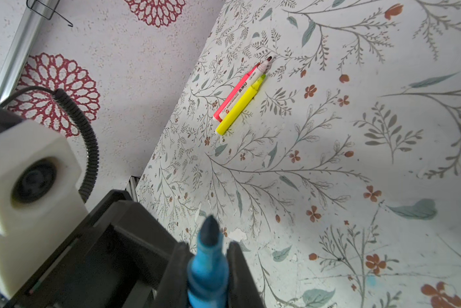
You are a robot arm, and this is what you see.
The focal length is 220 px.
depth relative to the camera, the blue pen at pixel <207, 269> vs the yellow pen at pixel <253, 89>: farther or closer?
Closer
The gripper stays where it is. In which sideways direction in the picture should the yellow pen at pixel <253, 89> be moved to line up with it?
Left
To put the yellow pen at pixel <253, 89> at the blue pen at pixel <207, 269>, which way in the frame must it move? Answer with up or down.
Down
